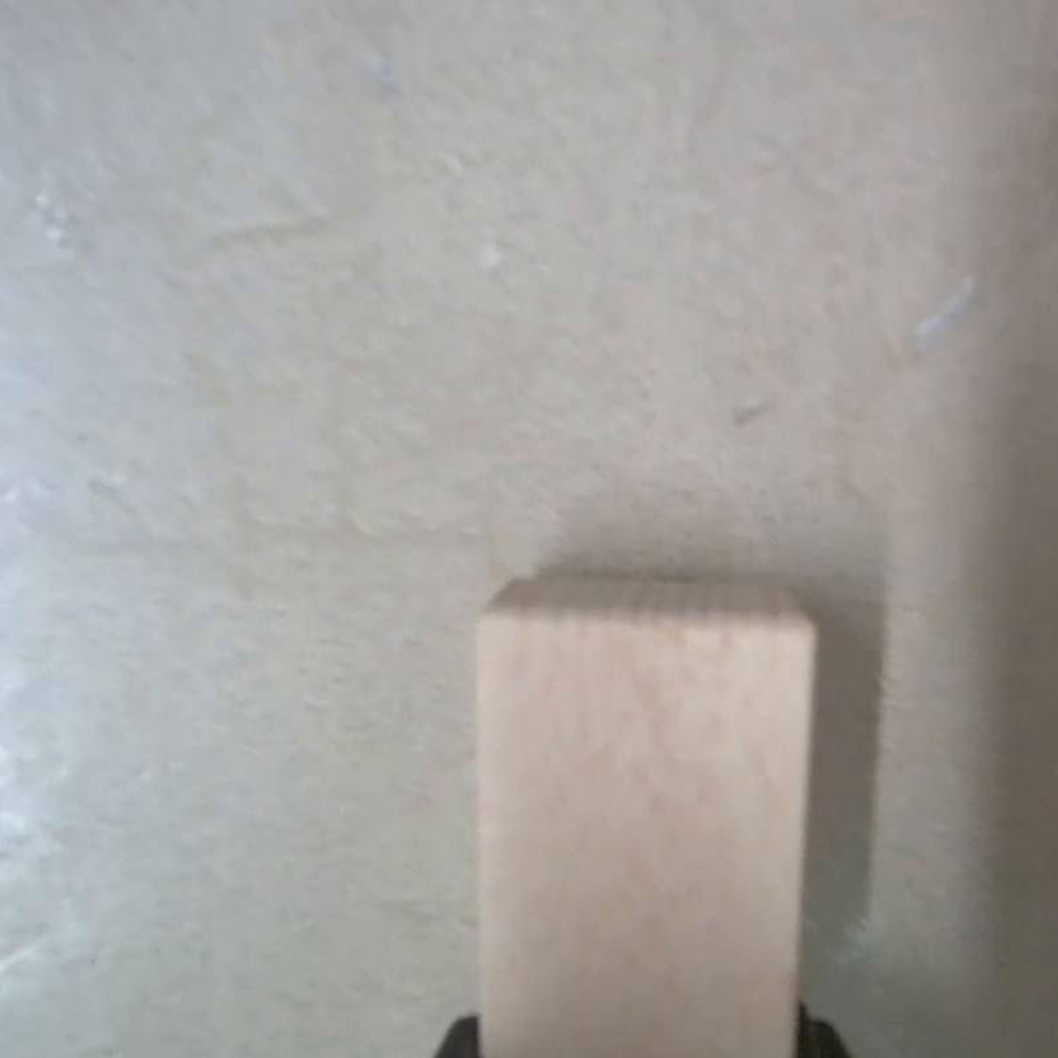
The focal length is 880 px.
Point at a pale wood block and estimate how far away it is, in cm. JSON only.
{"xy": [684, 862], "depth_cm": 8.0}
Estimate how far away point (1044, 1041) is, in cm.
11.4
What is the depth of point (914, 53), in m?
0.092
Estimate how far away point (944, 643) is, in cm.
10.0
